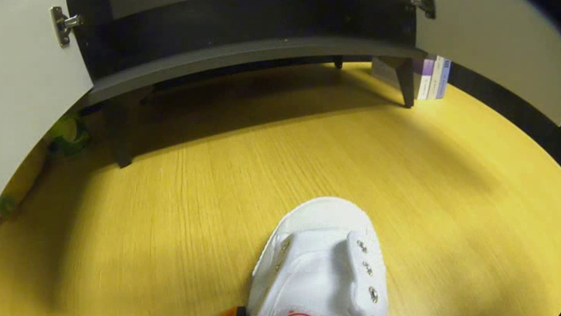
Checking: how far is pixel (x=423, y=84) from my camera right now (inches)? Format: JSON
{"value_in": 15.8}

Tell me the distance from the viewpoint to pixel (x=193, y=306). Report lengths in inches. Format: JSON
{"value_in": 5.6}

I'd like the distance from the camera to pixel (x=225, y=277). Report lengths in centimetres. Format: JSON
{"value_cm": 16.3}

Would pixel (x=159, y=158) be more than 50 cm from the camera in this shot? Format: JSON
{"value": false}

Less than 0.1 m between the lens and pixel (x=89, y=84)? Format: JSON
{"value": false}

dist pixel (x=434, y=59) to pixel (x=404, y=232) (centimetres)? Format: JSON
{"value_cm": 30.1}

